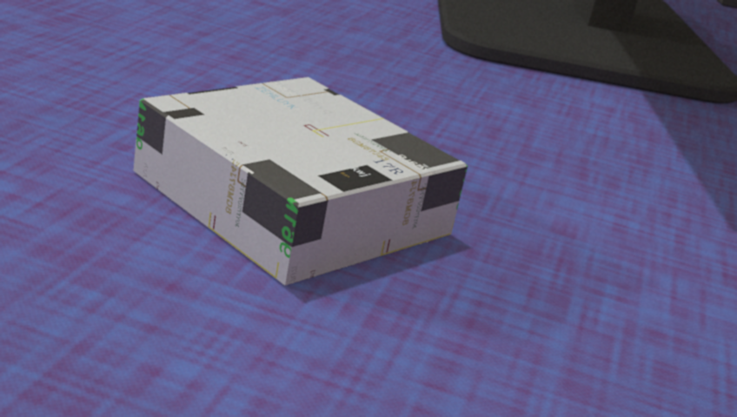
further back: the box seen at <296, 175> or point <706, 82>: point <706, 82>
point <372, 37> camera depth: 21.1 inches
depth of point <12, 0>: 19.0 inches
point <647, 360> camera range: 11.5 inches
point <103, 43> distance to camera: 17.8 inches
camera proximity point <349, 241> vs point <259, 399>: point <259, 399>
the box seen at <296, 175>–point <103, 43> distance: 7.7 inches
